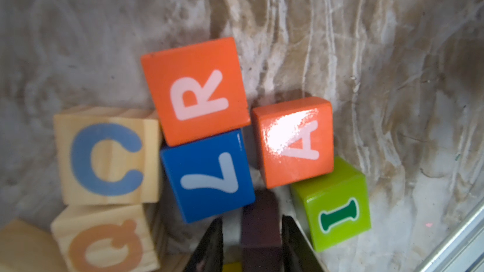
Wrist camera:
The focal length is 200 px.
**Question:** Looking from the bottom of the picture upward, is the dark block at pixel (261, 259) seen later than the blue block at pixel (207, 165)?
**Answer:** No

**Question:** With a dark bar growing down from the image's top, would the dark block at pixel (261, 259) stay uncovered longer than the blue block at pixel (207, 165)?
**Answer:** Yes

